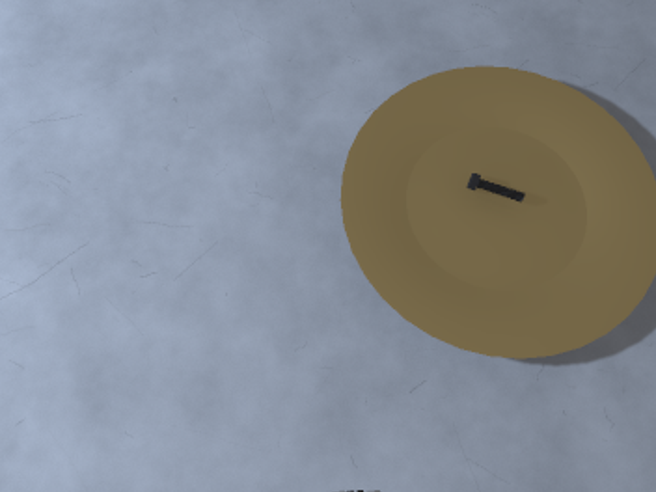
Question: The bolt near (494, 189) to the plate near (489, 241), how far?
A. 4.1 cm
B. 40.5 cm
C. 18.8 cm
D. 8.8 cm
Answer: A. 4.1 cm

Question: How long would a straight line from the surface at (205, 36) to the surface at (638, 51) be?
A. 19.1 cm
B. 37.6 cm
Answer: B. 37.6 cm

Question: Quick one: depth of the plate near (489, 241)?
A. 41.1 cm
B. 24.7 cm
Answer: A. 41.1 cm

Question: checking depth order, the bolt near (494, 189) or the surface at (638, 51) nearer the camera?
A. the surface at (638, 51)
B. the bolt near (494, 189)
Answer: B. the bolt near (494, 189)

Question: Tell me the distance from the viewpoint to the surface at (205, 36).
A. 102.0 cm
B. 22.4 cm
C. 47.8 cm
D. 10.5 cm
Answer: C. 47.8 cm

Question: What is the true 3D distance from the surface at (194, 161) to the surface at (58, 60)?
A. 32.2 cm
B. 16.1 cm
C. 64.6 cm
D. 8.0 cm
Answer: B. 16.1 cm

